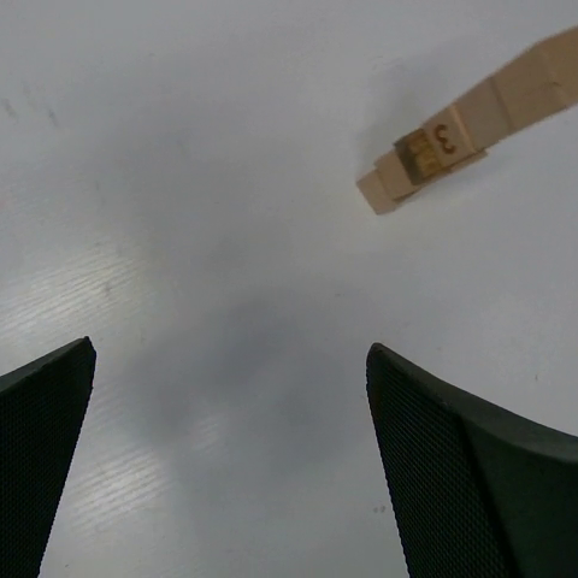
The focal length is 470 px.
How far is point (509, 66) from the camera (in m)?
0.23
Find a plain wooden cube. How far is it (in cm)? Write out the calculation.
Position in the image: (482, 111)
Edge pixels: (472, 88), (496, 142)
Size in the image = √((496 - 472)² + (142 - 88)²) = 59 px
Actual size ≈ 3.1 cm
Depth = focal length · actual size / size in the image = 470 · 3.1 / 59 = 24.7 cm
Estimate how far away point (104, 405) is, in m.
0.31
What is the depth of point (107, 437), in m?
0.31
